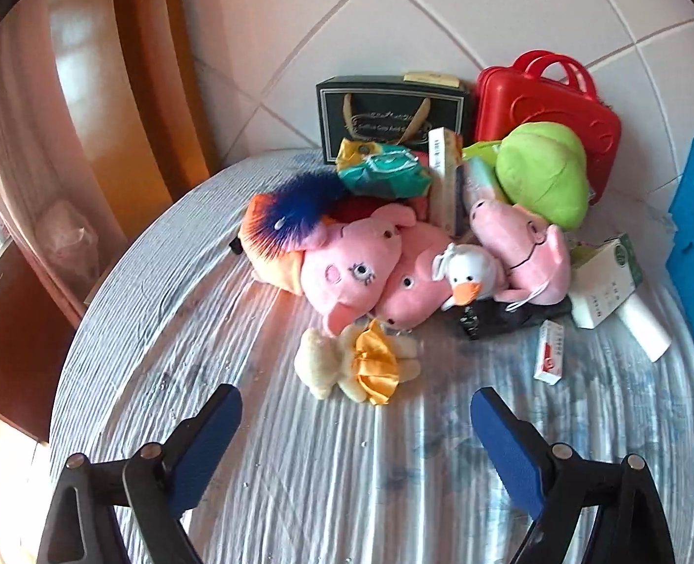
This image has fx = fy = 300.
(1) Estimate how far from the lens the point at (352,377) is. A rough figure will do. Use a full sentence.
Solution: The point at (352,377) sits 25 cm from the camera.
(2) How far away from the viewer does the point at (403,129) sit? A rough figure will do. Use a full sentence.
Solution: The point at (403,129) has a depth from the camera of 49 cm.
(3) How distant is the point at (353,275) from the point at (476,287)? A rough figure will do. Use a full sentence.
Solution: Taking depth into account, the point at (476,287) and the point at (353,275) are 11 cm apart.
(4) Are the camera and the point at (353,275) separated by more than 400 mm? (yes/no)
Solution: No.
